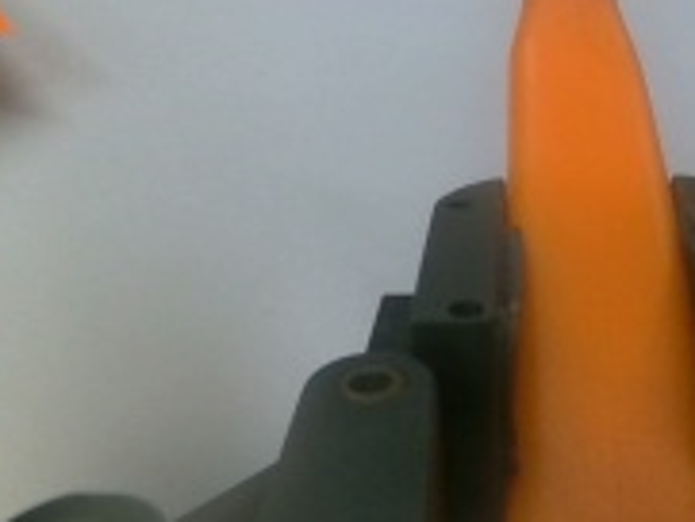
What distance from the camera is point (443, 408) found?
7.8 centimetres

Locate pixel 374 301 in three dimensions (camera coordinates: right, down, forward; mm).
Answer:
(8, 10, 215)

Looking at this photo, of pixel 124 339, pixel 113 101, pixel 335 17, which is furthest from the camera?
pixel 335 17

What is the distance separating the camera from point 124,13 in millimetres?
358

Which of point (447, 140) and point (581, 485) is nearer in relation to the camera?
point (581, 485)

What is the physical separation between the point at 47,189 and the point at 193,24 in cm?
10.5

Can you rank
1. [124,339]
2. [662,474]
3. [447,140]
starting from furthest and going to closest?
[447,140] → [124,339] → [662,474]

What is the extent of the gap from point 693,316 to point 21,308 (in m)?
0.190

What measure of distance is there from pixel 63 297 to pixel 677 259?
0.593 feet

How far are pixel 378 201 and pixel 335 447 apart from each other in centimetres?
18.2

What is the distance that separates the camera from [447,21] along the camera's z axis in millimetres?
318

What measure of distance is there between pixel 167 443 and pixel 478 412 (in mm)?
130

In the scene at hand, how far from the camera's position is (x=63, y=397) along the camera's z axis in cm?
21.0

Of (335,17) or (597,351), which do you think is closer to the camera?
(597,351)

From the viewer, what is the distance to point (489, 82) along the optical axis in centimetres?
28.3

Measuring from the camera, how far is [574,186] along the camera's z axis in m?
0.107

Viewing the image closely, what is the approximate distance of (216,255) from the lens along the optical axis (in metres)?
0.238

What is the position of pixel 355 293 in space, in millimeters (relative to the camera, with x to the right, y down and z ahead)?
(3, 8, 219)

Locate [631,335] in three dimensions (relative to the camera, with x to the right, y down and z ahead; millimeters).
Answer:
(30, 8, 85)

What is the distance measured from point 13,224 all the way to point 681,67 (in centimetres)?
21.7

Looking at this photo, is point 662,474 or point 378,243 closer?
point 662,474

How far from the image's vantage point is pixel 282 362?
0.206 meters

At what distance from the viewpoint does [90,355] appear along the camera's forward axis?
8.60 inches
